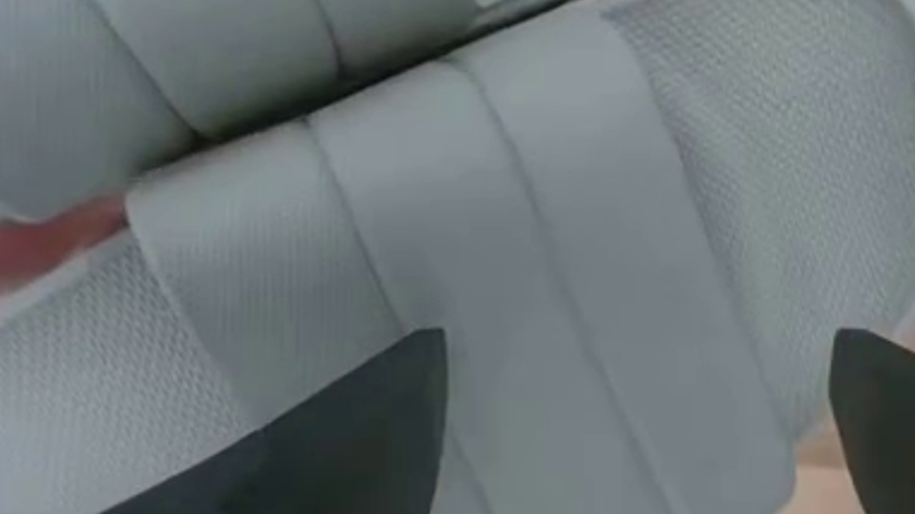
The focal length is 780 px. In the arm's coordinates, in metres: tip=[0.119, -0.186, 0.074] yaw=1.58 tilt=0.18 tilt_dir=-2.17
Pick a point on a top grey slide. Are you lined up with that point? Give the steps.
Top grey slide: at (534, 241)
Going straight down, the gripper lands at: (659, 299)
Gap right in the image ~ -0.020 m
Gap up in the image ~ 0.011 m
Image right, in the arm's axes = (cos(yaw), sin(yaw)) = (cos(1.58), sin(1.58)) = (-0.009, 1.000)
Image up, in the arm's axes = (-sin(yaw), cos(yaw)) = (-1.000, -0.009)
Move = gap right * image right + gap up * image up = -0.020 * (-0.009, 1.000) + 0.011 * (-1.000, -0.009) = (-0.011, -0.020) m
Goal = tip + move = (0.119, -0.186) + (-0.011, -0.020) = (0.108, -0.206) m
Length of the move = sqrt((-0.011)**2 + (-0.020)**2) = 0.023 m
Lined up (within 0.02 m)? 0.023 >= 0.02, so no
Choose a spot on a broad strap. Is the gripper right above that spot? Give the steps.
Broad strap: at (512, 195)
Going straight down, the gripper lands at: (659, 299)
Gap right in the image ~ -0.023 m
Gap up in the image ~ 0.019 m
Image right, in the arm's axes = (cos(yaw), sin(yaw)) = (cos(1.58), sin(1.58)) = (-0.009, 1.000)
Image up, in the arm's axes = (-sin(yaw), cos(yaw)) = (-1.000, -0.009)
Move = gap right * image right + gap up * image up = -0.023 * (-0.009, 1.000) + 0.019 * (-1.000, -0.009) = (-0.019, -0.023) m
Goal = tip + move = (0.119, -0.186) + (-0.019, -0.023) = (0.100, -0.209) m
Length of the move = sqrt((-0.019)**2 + (-0.023)**2) = 0.030 m
Lined up (within 0.02 m)? 0.030 >= 0.02, so no
